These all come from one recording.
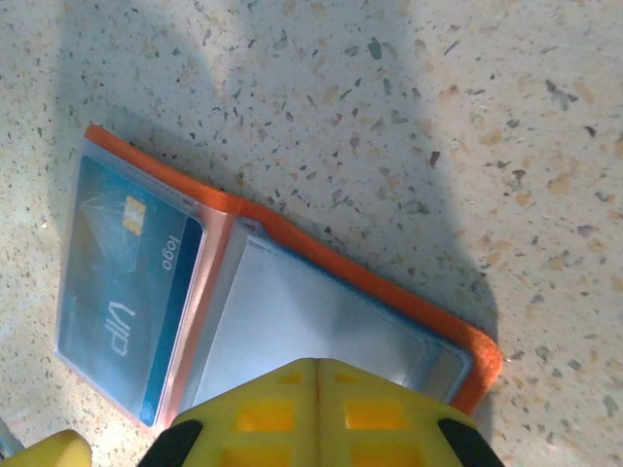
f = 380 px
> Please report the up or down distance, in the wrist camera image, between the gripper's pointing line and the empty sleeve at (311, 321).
Target offset 0.9 centimetres up.
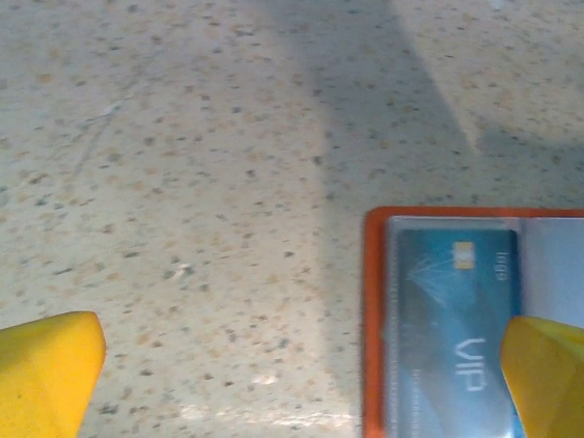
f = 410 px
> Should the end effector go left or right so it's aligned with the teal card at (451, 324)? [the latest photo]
For the teal card at (451, 324), it's right.
